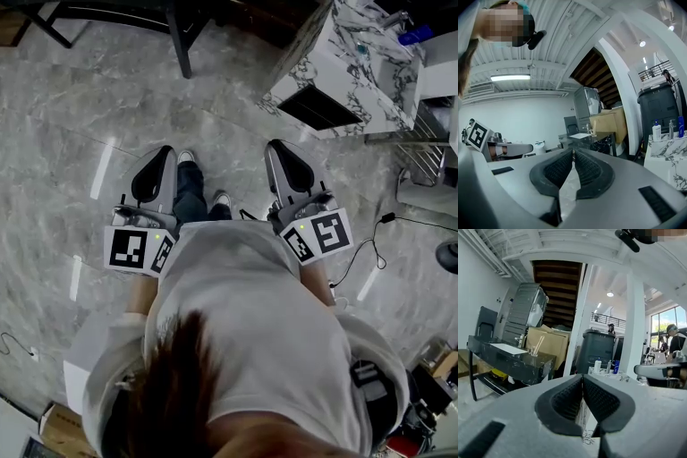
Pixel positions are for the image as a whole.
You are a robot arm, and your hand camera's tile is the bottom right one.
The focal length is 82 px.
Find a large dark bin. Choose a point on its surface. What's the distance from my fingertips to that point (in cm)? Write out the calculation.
Where the fingertips would meet: pixel (587, 371), depth ≈ 11.0 cm
Large dark bin: pixel (598, 349), depth ≈ 131.0 cm
Ahead = object depth - fingertip depth = 131.0 - 11.0 = 120.0 cm
Right of the fingertips ≈ 26.6 cm
Down from the fingertips ≈ 21.1 cm
Distance = √(ahead² + right² + down²) = √(120.0² + 26.6² + 21.1²) = 124.7 cm
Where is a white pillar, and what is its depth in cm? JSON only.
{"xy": [635, 322], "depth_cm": 108.1}
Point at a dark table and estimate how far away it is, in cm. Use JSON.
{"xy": [511, 357], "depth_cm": 48.9}
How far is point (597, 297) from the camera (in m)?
5.058
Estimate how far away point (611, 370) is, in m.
0.965
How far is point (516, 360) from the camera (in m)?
0.479
